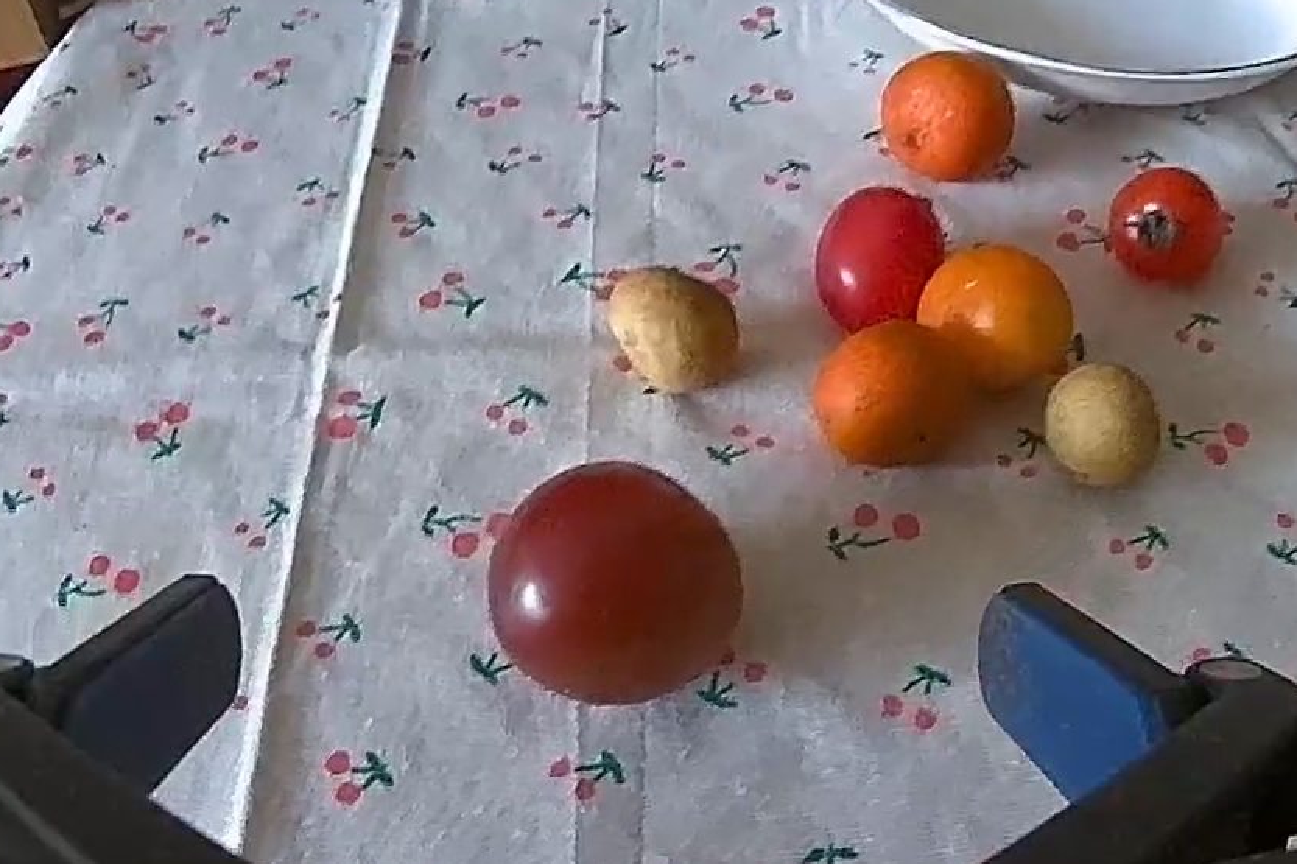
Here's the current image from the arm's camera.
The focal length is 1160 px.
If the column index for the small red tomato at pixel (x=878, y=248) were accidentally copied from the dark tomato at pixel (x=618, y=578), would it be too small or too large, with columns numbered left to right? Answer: Too small
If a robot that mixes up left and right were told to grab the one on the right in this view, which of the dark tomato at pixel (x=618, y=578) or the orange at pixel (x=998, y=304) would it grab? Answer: The dark tomato
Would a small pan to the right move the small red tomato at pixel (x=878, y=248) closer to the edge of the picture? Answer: No
